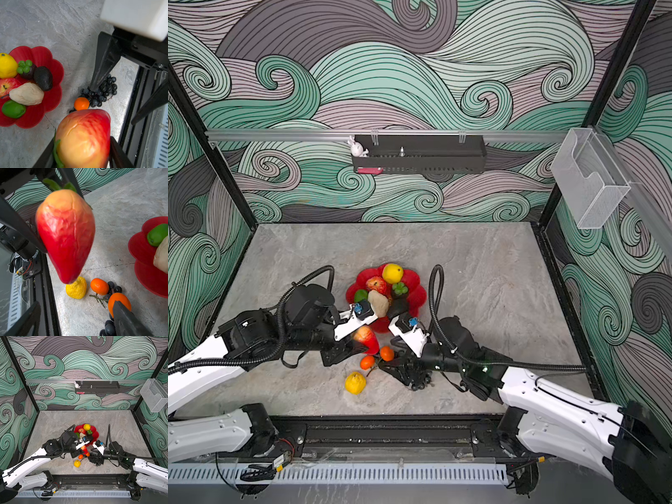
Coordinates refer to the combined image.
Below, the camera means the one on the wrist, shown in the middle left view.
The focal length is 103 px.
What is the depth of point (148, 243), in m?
0.274
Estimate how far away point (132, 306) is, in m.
0.229
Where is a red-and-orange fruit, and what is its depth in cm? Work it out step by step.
Location: (65, 236)
Edges: (44, 245), (94, 223)
Apparent size = √((94 - 44)² + (245 - 223)²) = 55 px
Actual size ≈ 4.2 cm
Depth = focal length × actual size / apparent size = 103 × 4.2 / 55 = 7.9 cm
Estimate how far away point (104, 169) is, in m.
0.618
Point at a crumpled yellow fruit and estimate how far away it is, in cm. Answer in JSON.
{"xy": [76, 288], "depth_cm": 24.4}
